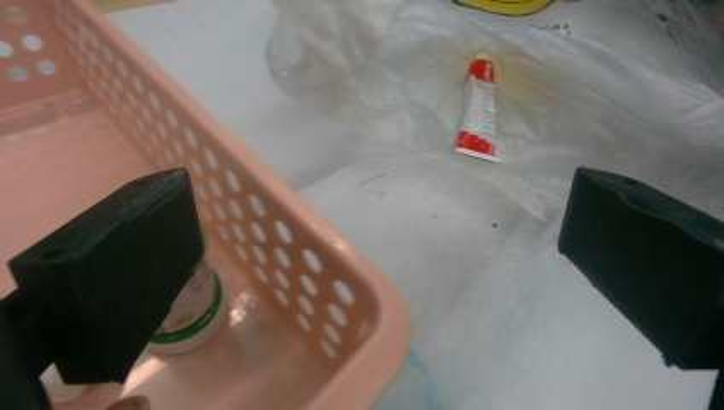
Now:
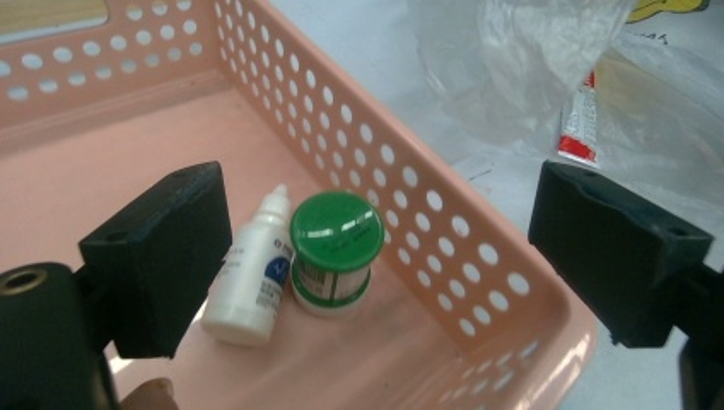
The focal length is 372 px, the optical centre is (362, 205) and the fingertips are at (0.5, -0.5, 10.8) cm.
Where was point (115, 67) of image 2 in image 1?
out of view
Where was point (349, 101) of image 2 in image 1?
[190, 125]
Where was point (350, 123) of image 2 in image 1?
[197, 149]
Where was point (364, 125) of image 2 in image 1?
[207, 150]
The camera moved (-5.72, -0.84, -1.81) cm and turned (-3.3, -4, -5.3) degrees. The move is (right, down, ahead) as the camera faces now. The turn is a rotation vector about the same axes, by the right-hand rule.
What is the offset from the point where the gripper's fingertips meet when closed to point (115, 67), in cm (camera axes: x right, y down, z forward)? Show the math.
Match in image 1: out of view, so can't triangulate
Depth by eye ≈ 23.4 cm
Right of the camera ≈ -15.7 cm
Down from the camera ≈ -8.8 cm
From the fingertips = (right, down, depth) - fingertips = (-15.7, -8.8, 23.4) - (0.5, -0.5, 10.8) = (-16.2, -8.3, 12.6) cm
Would the fingertips close on that exact spot? no
